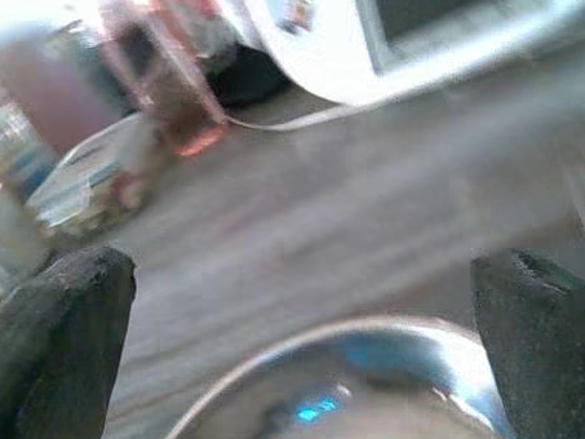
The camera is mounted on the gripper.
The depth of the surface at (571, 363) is sixty-eight millimetres.
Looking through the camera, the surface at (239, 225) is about three hundred eighty millimetres away.
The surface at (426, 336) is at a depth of one hundred eighty-five millimetres.
